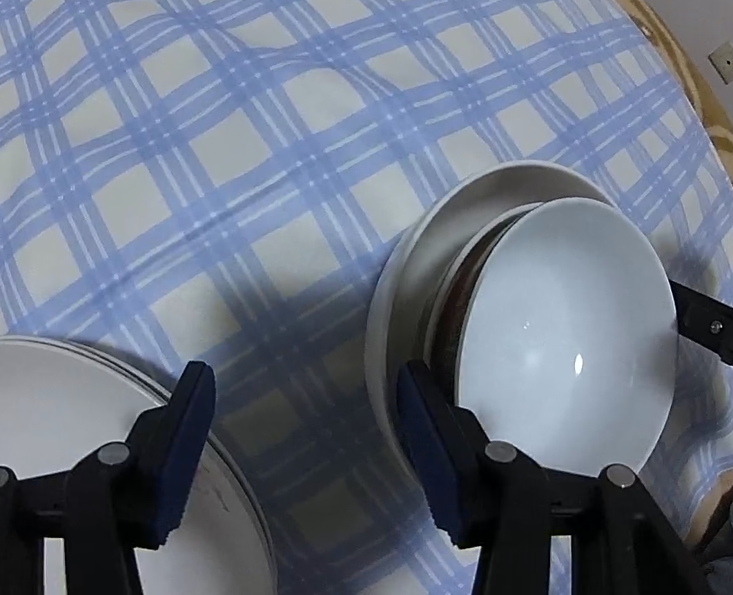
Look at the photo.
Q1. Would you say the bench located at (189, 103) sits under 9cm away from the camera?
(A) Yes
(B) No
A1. B

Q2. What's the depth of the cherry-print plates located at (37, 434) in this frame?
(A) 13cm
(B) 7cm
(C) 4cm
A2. A

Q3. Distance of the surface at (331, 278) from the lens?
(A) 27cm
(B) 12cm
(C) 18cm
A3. C

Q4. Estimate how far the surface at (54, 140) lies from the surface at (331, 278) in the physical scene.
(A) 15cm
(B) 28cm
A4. A

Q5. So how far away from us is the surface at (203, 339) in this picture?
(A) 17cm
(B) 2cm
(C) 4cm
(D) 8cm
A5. A

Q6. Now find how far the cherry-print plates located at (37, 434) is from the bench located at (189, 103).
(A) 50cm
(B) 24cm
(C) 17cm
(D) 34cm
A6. C

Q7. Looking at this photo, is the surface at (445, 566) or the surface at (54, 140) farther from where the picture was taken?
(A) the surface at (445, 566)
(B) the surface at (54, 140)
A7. A

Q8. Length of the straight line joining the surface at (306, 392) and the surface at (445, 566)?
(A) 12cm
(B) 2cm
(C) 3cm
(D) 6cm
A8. A

